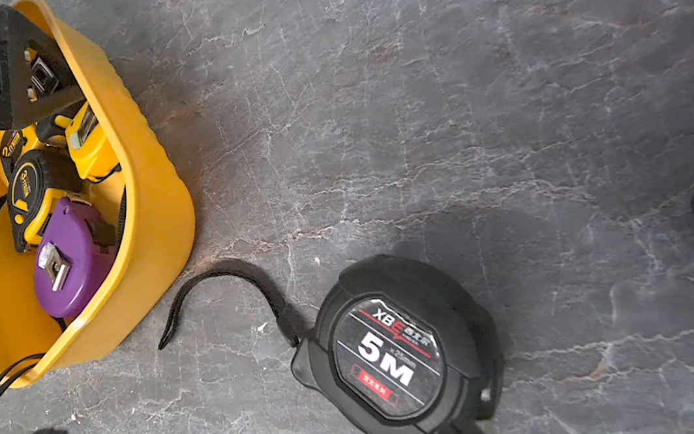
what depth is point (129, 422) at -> 266 millimetres
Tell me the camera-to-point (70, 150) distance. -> 301 millimetres
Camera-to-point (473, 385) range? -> 161 millimetres
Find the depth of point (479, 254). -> 207 millimetres
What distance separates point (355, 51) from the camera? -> 243 millimetres
